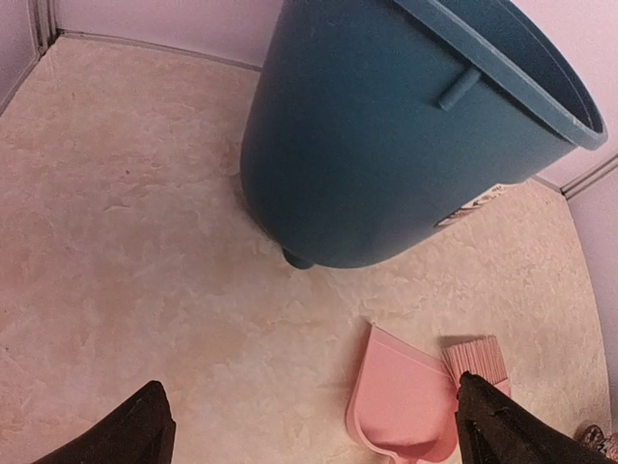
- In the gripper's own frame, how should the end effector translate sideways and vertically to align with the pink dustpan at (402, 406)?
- right by 3.8 inches, then down by 8.5 inches
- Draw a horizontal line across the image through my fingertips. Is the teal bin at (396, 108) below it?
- no
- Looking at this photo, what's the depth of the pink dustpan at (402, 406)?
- approx. 12.5 inches
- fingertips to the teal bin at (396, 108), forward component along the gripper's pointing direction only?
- approx. 3.7 inches
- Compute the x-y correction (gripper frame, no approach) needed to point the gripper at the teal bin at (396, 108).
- right by 1.5 inches, then up by 2.9 inches
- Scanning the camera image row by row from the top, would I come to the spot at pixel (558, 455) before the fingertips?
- no
